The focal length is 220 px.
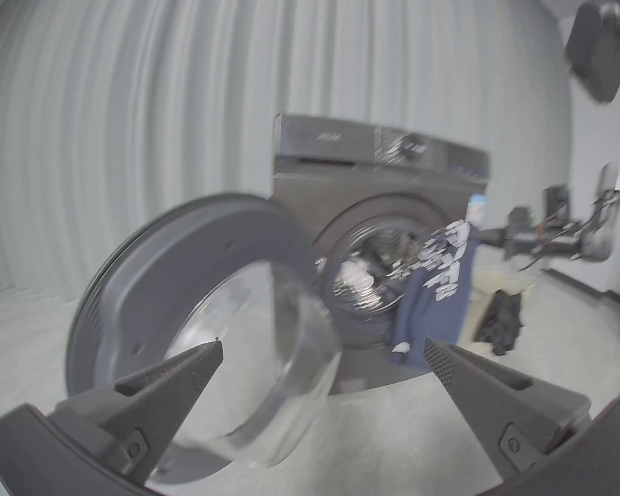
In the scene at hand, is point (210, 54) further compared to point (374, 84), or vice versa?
point (374, 84)

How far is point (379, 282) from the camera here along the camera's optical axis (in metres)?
0.89

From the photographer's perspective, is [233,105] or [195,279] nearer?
[195,279]

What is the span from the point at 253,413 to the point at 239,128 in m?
0.94

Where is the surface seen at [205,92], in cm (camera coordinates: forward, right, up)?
(71.2, -44.2, 63.5)

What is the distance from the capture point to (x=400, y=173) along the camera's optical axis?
438 mm

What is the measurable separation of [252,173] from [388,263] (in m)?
0.69

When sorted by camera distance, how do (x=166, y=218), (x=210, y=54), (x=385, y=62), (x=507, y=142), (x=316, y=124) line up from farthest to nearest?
(x=507, y=142) → (x=385, y=62) → (x=210, y=54) → (x=316, y=124) → (x=166, y=218)

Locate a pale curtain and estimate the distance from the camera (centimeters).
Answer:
[168, 81], 65.7 centimeters

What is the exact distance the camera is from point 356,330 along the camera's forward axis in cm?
58.3

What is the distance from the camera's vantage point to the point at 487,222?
1161 millimetres

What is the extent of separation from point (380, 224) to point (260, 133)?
0.66 meters

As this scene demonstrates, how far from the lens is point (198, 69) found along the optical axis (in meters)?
0.66

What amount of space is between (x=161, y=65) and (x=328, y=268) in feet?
3.49

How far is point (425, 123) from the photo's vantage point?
901mm

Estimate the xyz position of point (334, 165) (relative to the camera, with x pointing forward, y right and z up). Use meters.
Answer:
(0.419, 0.049, 0.169)

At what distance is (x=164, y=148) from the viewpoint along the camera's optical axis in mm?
773

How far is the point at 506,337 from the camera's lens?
68.2cm
